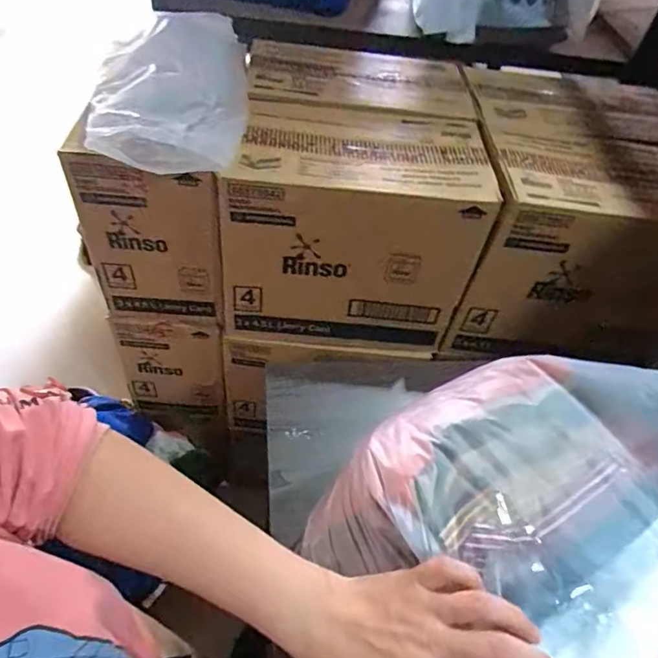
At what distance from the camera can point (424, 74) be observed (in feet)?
3.151

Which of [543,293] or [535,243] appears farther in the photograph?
[543,293]

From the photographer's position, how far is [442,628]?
0.332m

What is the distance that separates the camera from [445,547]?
1.205ft

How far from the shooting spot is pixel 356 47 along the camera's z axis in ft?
3.285

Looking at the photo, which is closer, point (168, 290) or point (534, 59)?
point (168, 290)

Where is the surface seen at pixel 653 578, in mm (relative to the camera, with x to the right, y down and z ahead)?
(218, 167, 361)

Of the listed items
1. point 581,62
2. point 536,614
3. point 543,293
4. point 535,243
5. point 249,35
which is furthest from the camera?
point 581,62

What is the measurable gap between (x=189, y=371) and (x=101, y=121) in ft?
1.769

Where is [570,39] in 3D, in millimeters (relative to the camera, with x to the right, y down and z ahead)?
(478, -575, 1015)

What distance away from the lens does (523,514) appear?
38.1 cm

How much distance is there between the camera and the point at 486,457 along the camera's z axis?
0.407 m

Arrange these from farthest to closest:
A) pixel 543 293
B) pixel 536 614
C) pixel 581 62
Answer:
pixel 581 62
pixel 543 293
pixel 536 614

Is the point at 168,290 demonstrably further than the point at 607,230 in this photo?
Yes

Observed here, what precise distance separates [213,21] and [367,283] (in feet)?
1.864

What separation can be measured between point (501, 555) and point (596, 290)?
602mm

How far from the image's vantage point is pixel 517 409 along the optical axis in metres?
0.438

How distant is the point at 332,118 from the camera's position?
2.647ft

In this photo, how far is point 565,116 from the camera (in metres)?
0.892

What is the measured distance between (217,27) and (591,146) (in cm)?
68.9

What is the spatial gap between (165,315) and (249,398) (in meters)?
0.269

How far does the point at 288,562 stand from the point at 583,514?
0.215 m

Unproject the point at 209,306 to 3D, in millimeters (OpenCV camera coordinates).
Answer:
(-213, -41, 898)
